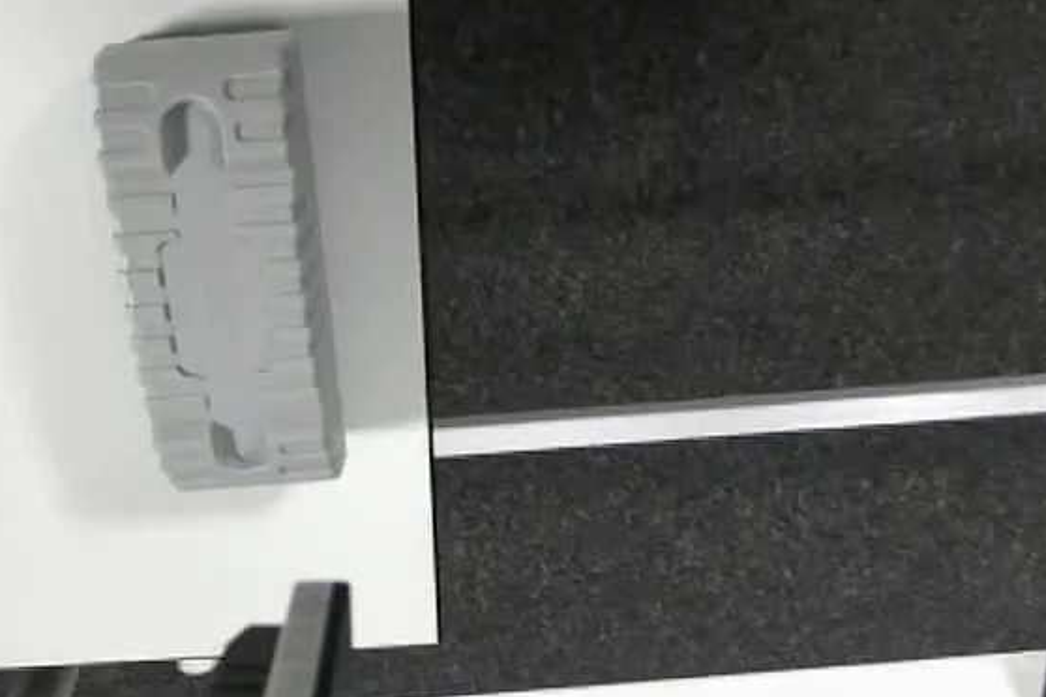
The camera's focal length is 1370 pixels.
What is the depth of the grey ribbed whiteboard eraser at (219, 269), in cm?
40.5
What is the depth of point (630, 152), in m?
1.284
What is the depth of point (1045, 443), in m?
1.437
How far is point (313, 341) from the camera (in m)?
0.405
